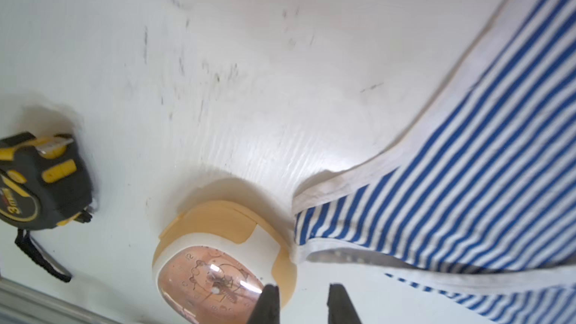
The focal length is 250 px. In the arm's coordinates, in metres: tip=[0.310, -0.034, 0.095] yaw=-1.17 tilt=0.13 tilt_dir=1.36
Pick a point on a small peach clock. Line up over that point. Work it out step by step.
Small peach clock: at (217, 282)
Spot straight below the gripper: (315, 180)
Gap right in the picture ≈ -0.066 m
Gap up in the picture ≈ -0.061 m
Picture right, in the arm's axes = (cos(yaw), sin(yaw)) = (cos(-1.17), sin(-1.17)) = (0.390, -0.921)
Picture up, in the arm's axes = (-sin(yaw), cos(yaw)) = (0.921, 0.390)
Move = gap right * picture right + gap up * picture up = -0.066 * (0.390, -0.921) + (-0.061) * (0.921, 0.390) = (-0.082, 0.037) m
Goal = tip + move = (0.310, -0.034) + (-0.082, 0.037) = (0.228, 0.003) m
Length of the move = sqrt((-0.082)^2 + 0.037^2) = 0.090 m
Already lined up (within 0.02 m)? 0.090 >= 0.02, so no
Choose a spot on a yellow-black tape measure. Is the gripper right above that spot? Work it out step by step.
Yellow-black tape measure: at (32, 184)
Spot straight below the gripper: (315, 180)
Gap right in the picture ≈ -0.187 m
Gap up in the picture ≈ 0.003 m
Picture right, in the arm's axes = (cos(yaw), sin(yaw)) = (cos(-1.17), sin(-1.17)) = (0.390, -0.921)
Picture up, in the arm's axes = (-sin(yaw), cos(yaw)) = (0.921, 0.390)
Move = gap right * picture right + gap up * picture up = -0.187 * (0.390, -0.921) + 0.003 * (0.921, 0.390) = (-0.070, 0.173) m
Goal = tip + move = (0.310, -0.034) + (-0.070, 0.173) = (0.240, 0.139) m
Length of the move = sqrt((-0.070)^2 + 0.173^2) = 0.187 m
Lined up (within 0.02 m)? 0.187 >= 0.02, so no
